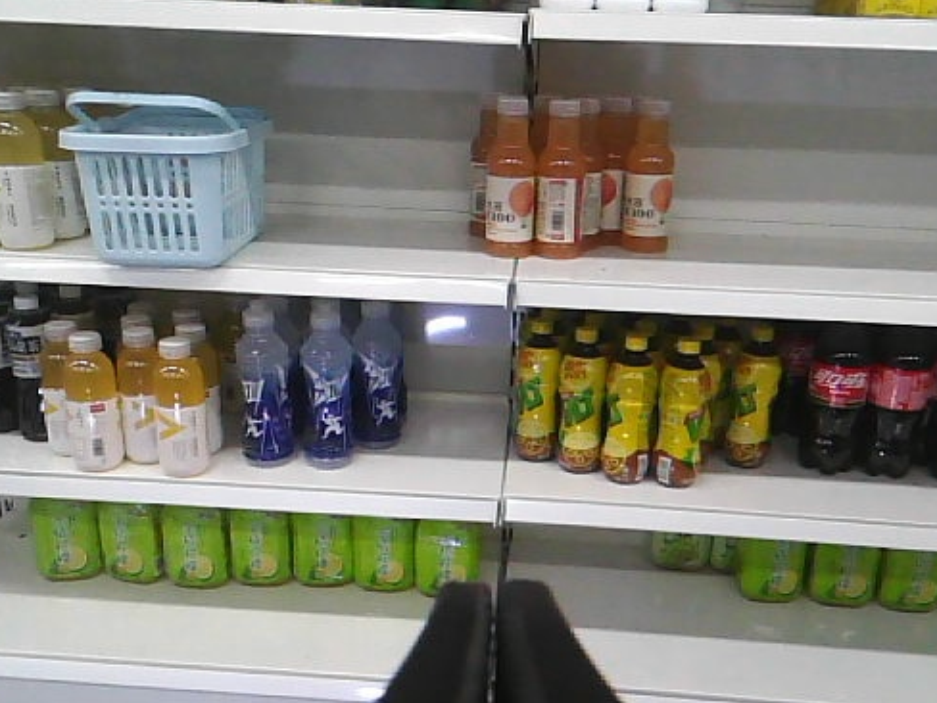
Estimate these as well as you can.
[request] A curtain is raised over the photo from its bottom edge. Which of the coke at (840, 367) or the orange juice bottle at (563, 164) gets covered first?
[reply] The coke
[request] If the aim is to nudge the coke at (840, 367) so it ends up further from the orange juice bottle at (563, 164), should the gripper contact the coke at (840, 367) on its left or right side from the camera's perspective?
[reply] Left
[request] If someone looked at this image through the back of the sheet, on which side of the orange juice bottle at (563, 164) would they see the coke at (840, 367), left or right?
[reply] Left
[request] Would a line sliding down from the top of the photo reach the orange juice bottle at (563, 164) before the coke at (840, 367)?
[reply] Yes
